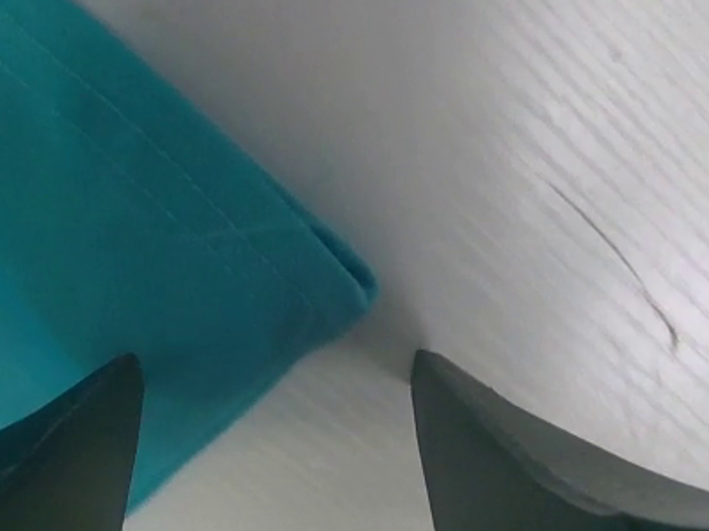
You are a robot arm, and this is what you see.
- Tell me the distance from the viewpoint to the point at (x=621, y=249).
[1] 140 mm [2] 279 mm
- 1
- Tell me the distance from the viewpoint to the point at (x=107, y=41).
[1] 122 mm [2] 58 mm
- 1
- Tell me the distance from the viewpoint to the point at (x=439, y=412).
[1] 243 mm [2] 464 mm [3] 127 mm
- 3
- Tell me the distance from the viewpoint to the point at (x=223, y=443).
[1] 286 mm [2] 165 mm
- 2
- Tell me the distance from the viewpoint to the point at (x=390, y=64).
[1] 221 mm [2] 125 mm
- 2
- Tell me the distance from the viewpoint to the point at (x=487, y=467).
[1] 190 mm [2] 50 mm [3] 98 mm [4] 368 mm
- 3
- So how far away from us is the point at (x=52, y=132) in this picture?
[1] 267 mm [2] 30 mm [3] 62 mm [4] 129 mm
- 4
